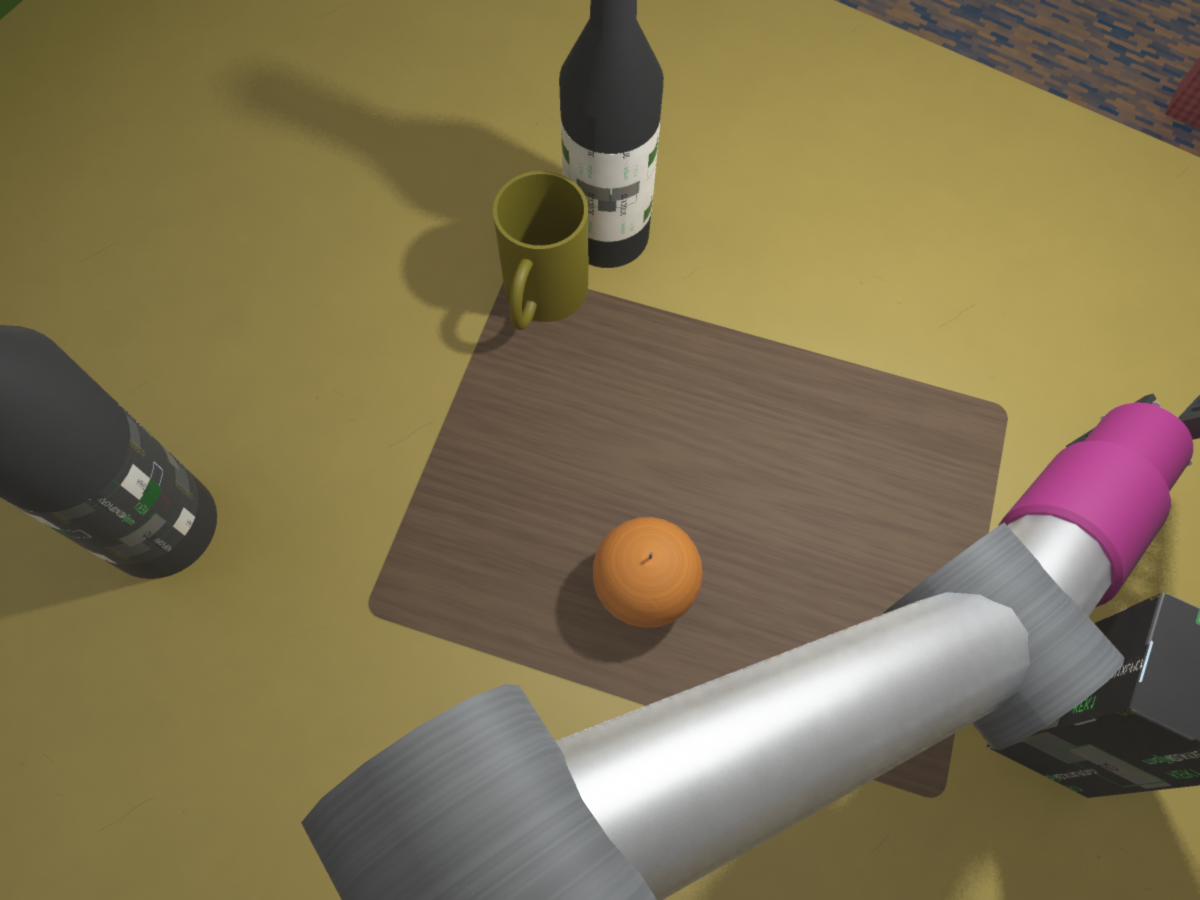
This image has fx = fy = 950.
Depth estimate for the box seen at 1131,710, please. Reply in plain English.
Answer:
Its depth is about 20.0 inches.
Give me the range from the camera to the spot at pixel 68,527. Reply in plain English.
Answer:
Roughly 24.3 inches.
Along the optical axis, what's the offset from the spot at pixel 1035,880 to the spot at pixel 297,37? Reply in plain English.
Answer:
by 11.5 inches
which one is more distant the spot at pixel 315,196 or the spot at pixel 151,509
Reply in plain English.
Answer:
Looks like the spot at pixel 315,196.
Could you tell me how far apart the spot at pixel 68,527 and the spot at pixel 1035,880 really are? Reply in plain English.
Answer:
About 27.2 inches, straight-line.
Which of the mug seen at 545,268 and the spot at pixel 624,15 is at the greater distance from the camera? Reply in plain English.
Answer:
I'd go with the mug seen at 545,268.
